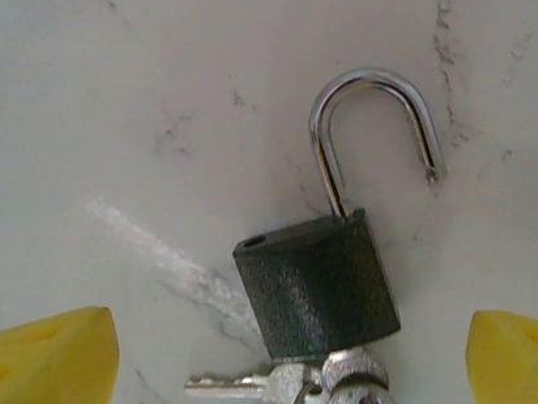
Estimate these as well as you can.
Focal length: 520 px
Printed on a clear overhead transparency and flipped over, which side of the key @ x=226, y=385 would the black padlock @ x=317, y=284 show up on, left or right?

left

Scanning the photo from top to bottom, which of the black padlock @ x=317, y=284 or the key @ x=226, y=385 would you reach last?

the key

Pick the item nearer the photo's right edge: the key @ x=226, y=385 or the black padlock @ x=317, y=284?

the black padlock

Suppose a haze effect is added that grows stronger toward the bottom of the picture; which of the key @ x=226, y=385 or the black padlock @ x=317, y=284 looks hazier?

the key

